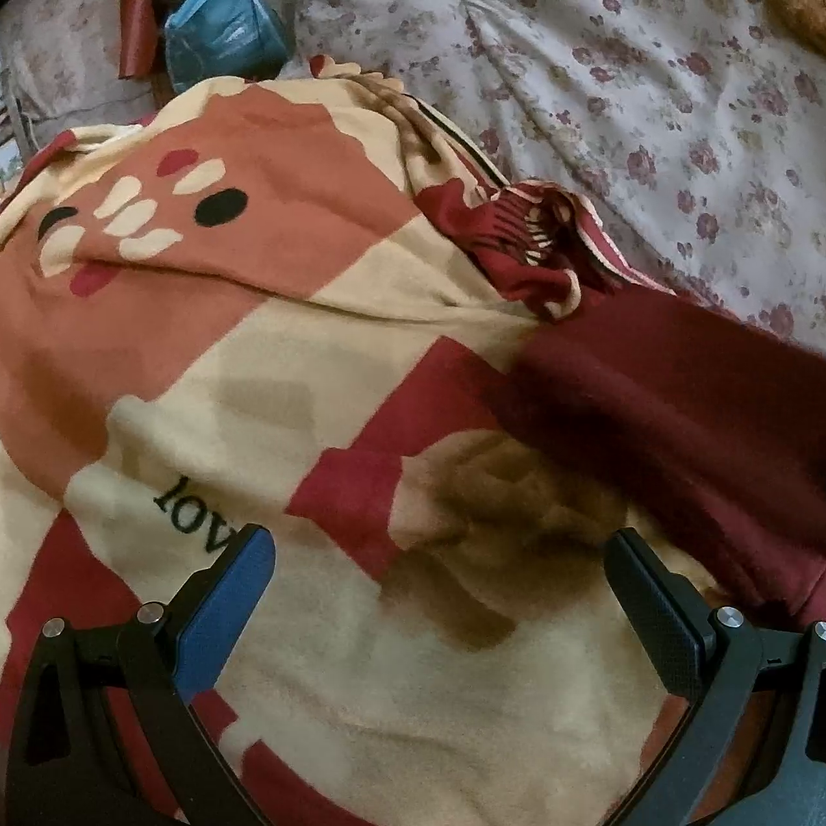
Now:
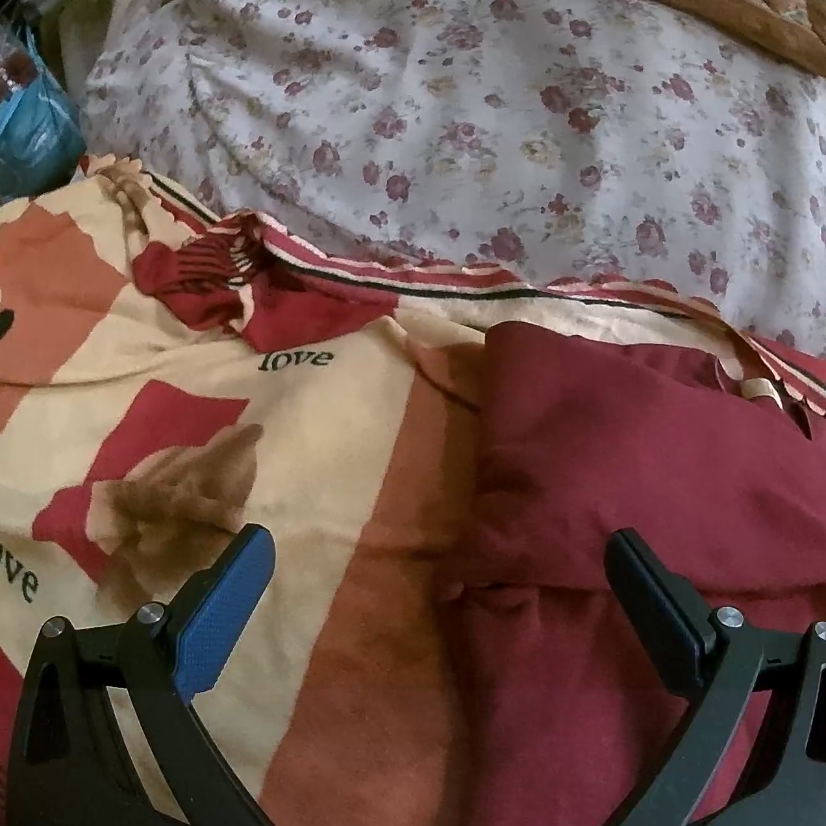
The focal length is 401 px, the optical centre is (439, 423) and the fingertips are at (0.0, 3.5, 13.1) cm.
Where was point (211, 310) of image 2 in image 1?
[526, 282]
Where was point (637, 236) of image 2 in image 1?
out of view
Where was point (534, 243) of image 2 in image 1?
[803, 327]
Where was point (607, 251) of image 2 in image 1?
out of view
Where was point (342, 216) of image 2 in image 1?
[651, 232]
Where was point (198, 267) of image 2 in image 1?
[509, 227]
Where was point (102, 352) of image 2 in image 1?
[377, 282]
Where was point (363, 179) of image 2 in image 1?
[677, 204]
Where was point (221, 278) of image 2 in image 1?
[523, 247]
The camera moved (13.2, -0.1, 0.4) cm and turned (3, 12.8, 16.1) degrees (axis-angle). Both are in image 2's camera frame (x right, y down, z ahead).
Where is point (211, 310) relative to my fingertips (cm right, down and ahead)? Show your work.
Match in image 1: (526, 282)
Lens distortion: too large to triangulate
Depth ≈ 23.3 cm
Right of the camera ≈ -15.5 cm
Down from the camera ≈ -7.7 cm
Offset = (right, down, depth) - fingertips = (-15.5, -7.7, 23.3) - (0.0, 3.5, 13.1) = (-15.5, -11.2, 10.2) cm
Between the fingers? no
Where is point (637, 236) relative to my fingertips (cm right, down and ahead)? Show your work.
Match in image 1: out of view, so can't triangulate
Depth ≈ 24.7 cm
Right of the camera ≈ 14.7 cm
Down from the camera ≈ -13.9 cm
Offset = (right, down, depth) - fingertips = (14.7, -13.9, 24.7) - (0.0, 3.5, 13.1) = (14.7, -17.4, 11.6) cm
Between the fingers? no
